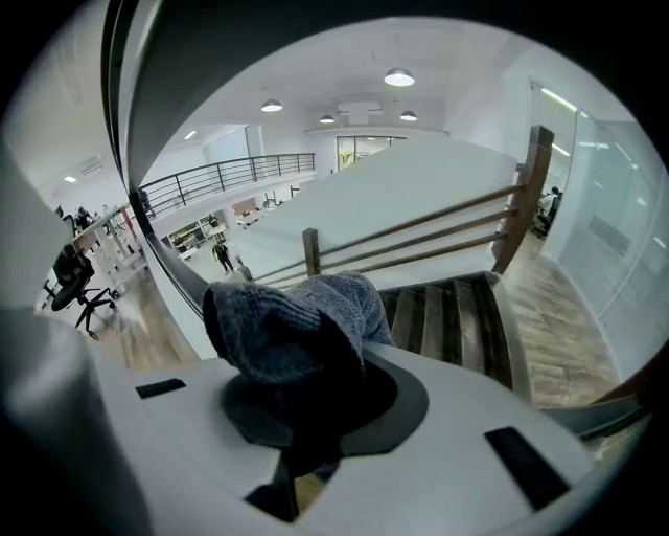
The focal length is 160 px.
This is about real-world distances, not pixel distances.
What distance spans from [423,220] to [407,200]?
22.2 centimetres

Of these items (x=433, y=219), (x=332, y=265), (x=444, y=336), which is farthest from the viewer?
(x=332, y=265)

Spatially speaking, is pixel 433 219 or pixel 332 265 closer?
pixel 433 219

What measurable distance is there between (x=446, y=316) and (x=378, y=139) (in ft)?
22.64

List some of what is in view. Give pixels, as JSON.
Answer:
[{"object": "grey-blue cloth", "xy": [289, 329]}]

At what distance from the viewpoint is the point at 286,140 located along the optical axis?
5208 millimetres

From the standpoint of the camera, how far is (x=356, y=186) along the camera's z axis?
1386 mm

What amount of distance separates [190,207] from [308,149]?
565.4 cm

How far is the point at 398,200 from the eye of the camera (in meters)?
1.26

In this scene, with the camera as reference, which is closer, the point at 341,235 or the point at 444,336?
the point at 444,336

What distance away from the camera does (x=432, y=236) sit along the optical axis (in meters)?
1.24

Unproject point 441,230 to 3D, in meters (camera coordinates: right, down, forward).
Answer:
(0.929, -0.293, 1.179)

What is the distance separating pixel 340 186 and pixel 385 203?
473 millimetres

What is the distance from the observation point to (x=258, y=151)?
15.144 ft

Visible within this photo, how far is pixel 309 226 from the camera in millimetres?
1903

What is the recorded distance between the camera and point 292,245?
2.24 meters

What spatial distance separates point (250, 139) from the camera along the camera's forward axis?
4.47 m

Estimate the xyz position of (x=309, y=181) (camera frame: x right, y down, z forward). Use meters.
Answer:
(-1.143, -4.179, 7.338)
